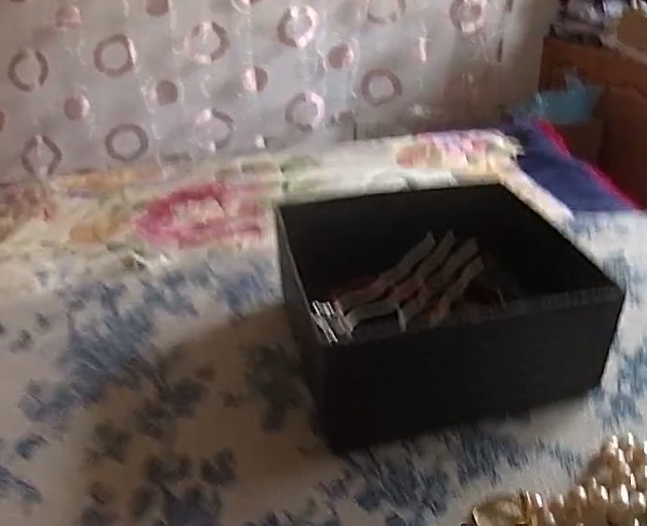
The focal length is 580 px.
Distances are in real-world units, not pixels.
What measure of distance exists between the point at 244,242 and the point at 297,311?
812 mm

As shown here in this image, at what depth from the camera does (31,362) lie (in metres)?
0.30

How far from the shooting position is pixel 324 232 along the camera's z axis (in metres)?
0.31

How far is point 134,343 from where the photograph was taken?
0.30 metres

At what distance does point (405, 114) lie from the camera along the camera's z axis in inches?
85.43

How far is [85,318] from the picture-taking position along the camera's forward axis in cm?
33.3

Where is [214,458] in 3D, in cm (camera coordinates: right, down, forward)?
(-4.7, 7.6, 22.8)

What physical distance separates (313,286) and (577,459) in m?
0.16

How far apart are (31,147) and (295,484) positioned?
2097 mm

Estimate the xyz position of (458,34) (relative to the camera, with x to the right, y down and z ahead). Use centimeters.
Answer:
(44.3, -87.5, 204.3)

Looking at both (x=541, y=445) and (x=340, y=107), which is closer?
(x=541, y=445)

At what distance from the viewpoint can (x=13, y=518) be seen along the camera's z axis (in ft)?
0.68

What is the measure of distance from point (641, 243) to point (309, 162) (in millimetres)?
1051

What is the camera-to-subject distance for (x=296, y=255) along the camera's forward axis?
30.4 centimetres

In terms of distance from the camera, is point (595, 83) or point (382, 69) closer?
point (595, 83)

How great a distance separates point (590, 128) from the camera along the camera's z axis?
1809 millimetres

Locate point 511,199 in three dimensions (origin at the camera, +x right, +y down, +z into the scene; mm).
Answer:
(98, -36, 301)

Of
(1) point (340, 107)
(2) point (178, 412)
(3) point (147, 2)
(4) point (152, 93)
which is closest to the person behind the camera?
(2) point (178, 412)

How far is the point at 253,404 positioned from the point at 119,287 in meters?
0.15

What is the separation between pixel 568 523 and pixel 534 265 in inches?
5.56

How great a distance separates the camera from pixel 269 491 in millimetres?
209

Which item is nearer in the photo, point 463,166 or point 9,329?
point 9,329

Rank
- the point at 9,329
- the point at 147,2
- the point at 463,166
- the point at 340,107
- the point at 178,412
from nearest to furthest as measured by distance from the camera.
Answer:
the point at 178,412 → the point at 9,329 → the point at 463,166 → the point at 147,2 → the point at 340,107
